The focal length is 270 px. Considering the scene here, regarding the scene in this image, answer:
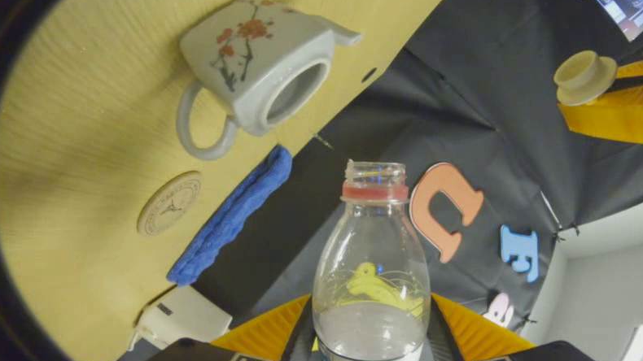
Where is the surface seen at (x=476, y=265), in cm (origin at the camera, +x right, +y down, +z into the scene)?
(62.8, 40.8, 90.3)

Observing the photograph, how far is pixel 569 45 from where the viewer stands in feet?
1.66

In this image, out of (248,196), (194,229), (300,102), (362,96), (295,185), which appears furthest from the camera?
(362,96)

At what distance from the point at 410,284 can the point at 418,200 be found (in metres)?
0.84

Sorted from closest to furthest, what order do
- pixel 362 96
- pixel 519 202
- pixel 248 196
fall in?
pixel 248 196
pixel 362 96
pixel 519 202

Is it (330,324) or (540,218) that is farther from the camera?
(540,218)

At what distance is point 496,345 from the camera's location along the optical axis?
0.221ft

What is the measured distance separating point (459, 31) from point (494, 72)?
0.837ft

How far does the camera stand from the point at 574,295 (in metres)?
1.40

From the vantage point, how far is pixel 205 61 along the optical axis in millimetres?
100

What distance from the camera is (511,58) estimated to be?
67.1 cm

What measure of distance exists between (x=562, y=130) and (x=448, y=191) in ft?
2.32

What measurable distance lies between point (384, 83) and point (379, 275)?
1.04 metres

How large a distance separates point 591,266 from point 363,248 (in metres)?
3.09

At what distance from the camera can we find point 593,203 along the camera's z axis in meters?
0.97

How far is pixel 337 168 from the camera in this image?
0.82 meters

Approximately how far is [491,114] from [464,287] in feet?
3.09

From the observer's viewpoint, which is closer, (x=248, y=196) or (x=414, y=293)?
(x=414, y=293)

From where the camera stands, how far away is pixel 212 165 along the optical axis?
309 millimetres

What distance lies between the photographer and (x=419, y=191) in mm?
897

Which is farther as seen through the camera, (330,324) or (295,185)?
(295,185)

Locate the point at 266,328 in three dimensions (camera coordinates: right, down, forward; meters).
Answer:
(-0.030, 0.077, 0.104)

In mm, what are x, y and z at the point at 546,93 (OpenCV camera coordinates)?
(855, -410, 697)
